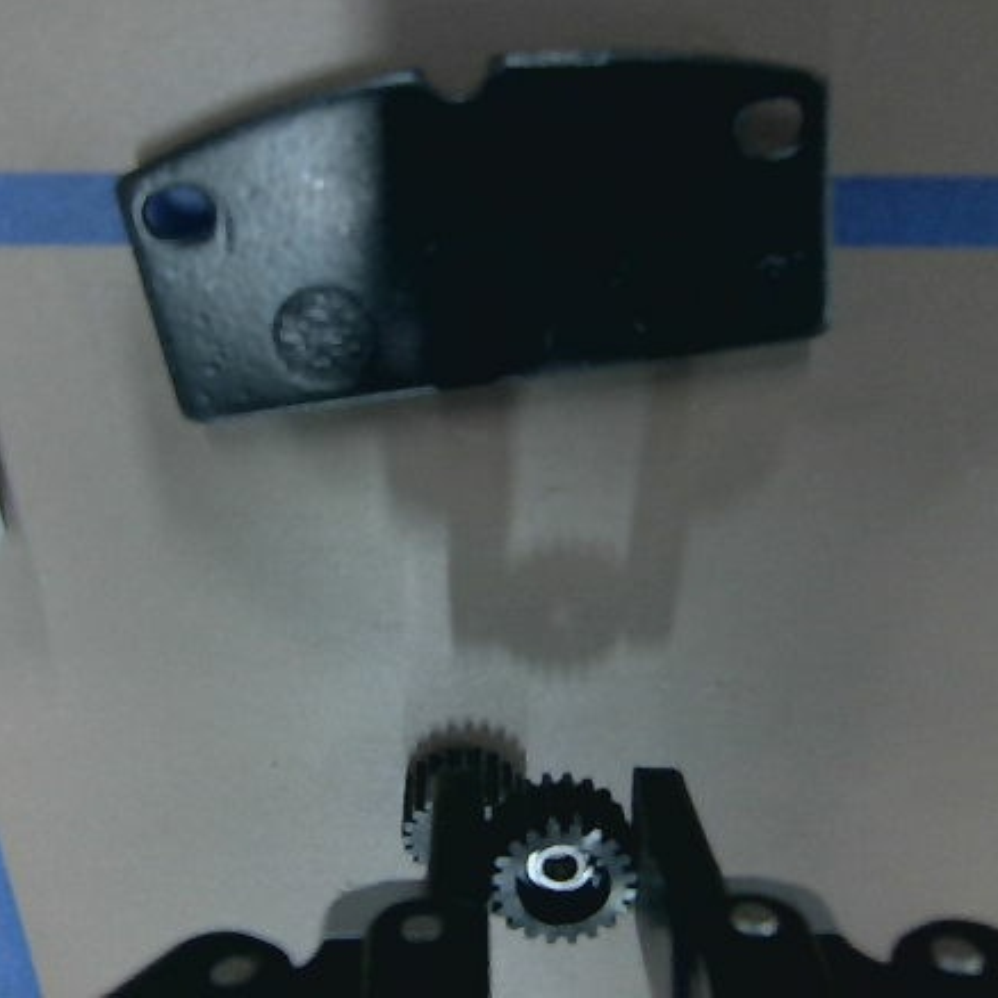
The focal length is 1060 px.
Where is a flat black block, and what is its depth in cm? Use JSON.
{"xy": [470, 222], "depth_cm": 13.3}
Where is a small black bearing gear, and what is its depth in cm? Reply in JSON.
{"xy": [557, 873], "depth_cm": 15.4}
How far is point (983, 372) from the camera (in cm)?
15.6
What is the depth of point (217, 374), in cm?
14.1
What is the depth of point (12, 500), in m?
0.161
